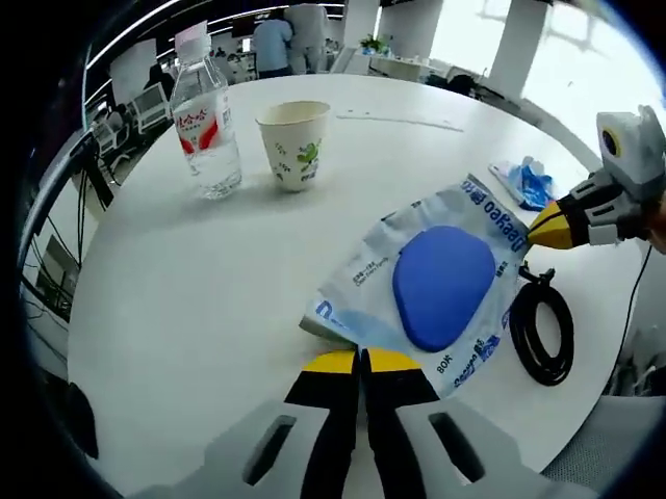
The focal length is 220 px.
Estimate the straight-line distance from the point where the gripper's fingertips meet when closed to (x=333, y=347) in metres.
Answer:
0.020

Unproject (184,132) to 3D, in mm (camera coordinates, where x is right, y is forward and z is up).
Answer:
(-151, 128, 110)

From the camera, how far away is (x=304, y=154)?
180mm

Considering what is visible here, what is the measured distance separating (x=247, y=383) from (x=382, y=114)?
474 mm

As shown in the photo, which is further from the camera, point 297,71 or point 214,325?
point 297,71

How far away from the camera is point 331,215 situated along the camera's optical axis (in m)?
0.203

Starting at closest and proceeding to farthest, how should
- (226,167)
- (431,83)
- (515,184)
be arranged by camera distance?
1. (226,167)
2. (515,184)
3. (431,83)

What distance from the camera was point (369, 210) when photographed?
21.2 centimetres

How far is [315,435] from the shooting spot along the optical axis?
47 millimetres

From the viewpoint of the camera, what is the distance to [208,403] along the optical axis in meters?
0.100

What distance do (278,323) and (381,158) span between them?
237 mm

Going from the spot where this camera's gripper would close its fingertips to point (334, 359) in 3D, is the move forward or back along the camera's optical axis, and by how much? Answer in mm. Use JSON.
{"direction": "back", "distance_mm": 25}

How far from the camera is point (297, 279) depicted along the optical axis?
0.163 metres

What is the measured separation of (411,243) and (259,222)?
13.6 cm

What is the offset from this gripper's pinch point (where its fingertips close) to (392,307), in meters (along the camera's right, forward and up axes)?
(0.027, 0.014, 0.018)

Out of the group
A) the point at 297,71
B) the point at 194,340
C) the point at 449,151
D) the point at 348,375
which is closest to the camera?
the point at 348,375

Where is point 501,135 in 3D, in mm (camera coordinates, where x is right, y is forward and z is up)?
(434, 473, 357)

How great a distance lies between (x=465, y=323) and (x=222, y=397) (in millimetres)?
177

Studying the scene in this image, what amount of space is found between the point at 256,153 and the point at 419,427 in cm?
32.5

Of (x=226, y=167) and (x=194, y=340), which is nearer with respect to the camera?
(x=194, y=340)

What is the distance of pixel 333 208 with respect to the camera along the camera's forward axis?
8.19 inches

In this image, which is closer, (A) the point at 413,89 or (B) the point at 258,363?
(B) the point at 258,363

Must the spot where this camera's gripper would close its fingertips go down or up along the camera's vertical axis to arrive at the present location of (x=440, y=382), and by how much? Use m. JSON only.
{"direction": "down", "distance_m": 0.032}

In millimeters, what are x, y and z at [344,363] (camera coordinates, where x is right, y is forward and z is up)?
(-5, 95, -51)

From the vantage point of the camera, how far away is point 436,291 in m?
0.143

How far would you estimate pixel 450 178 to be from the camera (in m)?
0.267

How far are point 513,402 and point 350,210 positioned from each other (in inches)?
9.15
